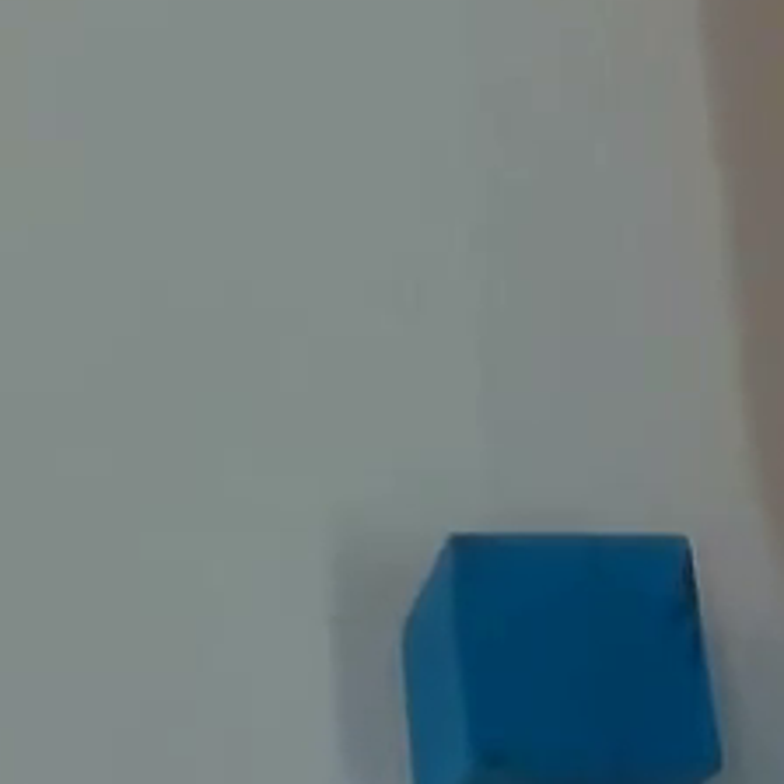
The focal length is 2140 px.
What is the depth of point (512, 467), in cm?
48.6
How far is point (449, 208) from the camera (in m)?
0.516
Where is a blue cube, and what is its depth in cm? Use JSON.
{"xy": [561, 687], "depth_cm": 41.0}
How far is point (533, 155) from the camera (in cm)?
52.5
